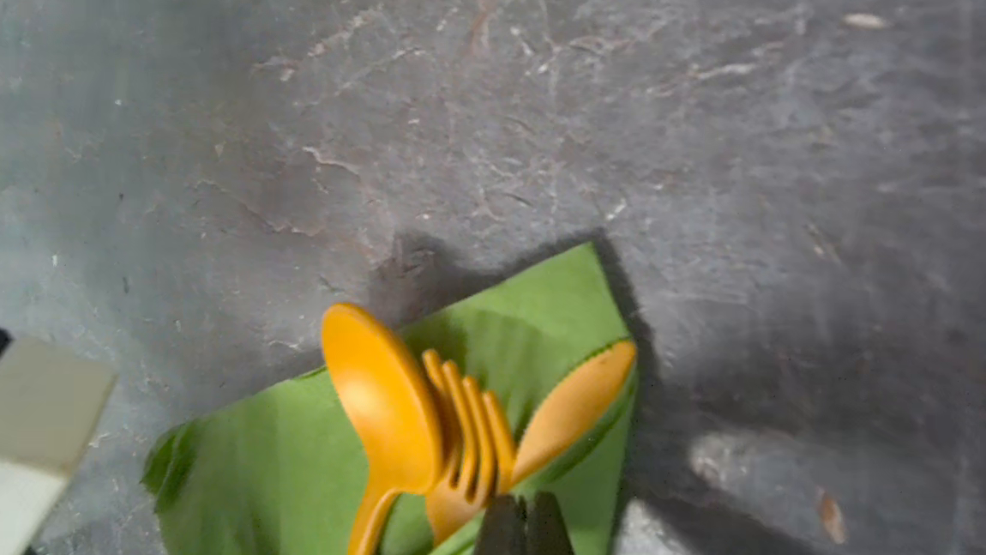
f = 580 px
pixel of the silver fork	not found
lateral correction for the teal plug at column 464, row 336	not visible
